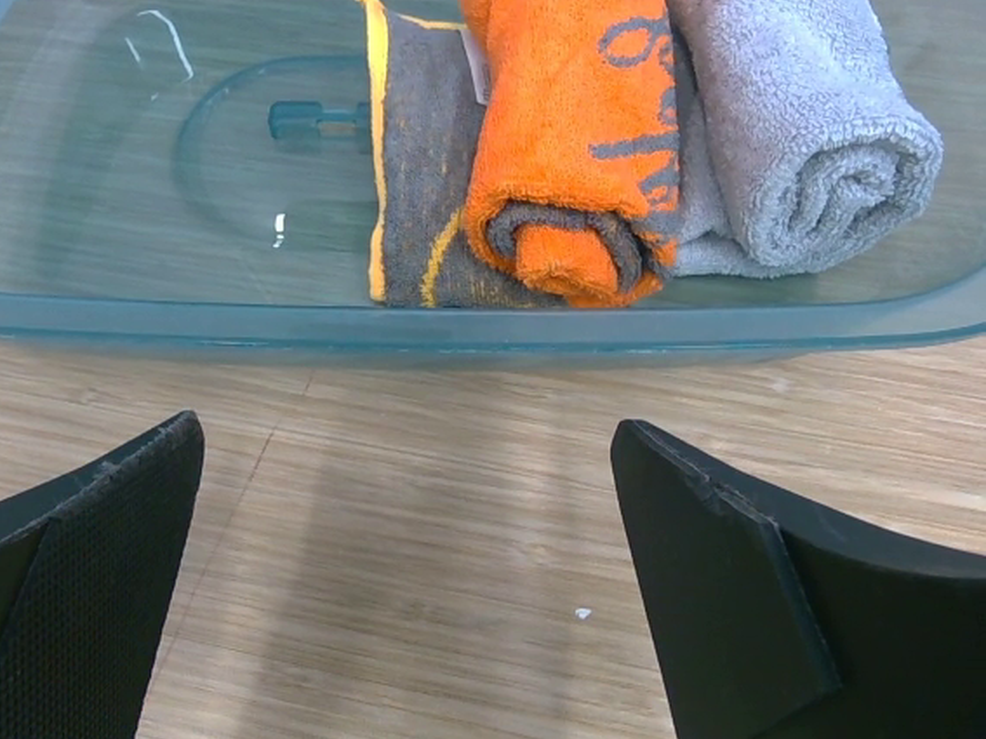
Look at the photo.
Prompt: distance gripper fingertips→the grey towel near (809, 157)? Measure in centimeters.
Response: 12.7cm

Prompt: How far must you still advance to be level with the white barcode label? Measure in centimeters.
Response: 13.7cm

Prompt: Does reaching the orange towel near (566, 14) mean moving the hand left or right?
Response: right

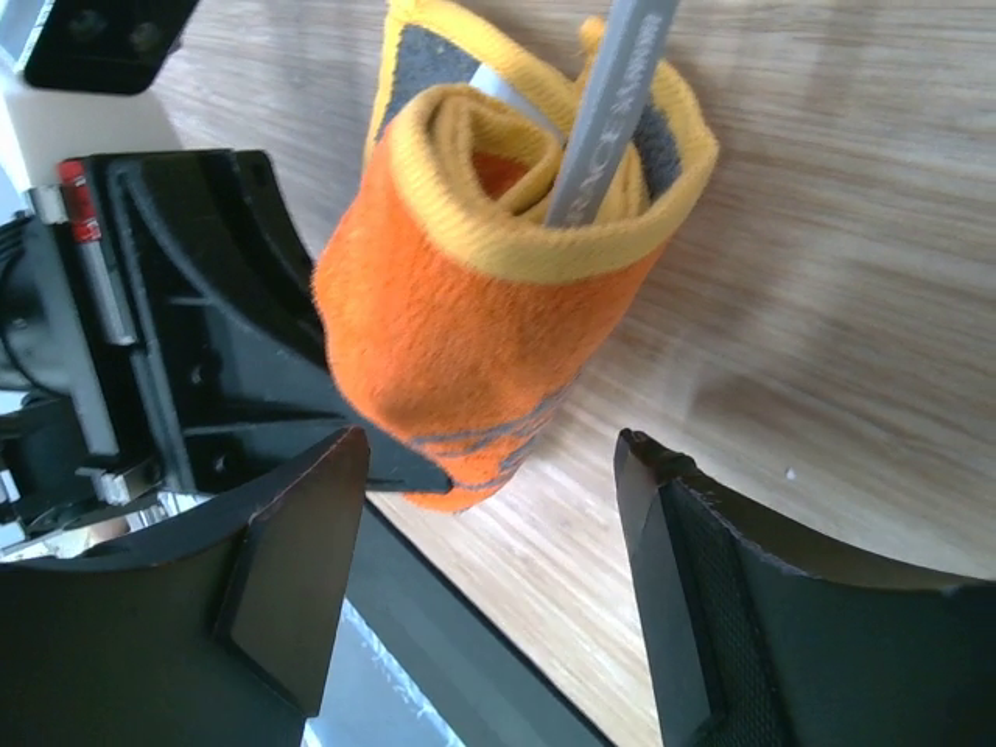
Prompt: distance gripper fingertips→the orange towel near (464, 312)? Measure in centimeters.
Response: 5.2cm

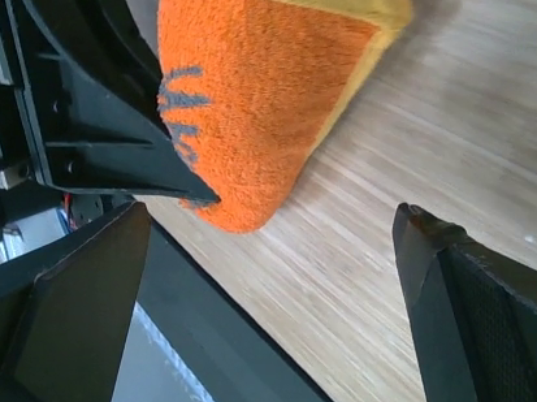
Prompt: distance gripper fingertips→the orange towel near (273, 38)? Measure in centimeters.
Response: 5.1cm

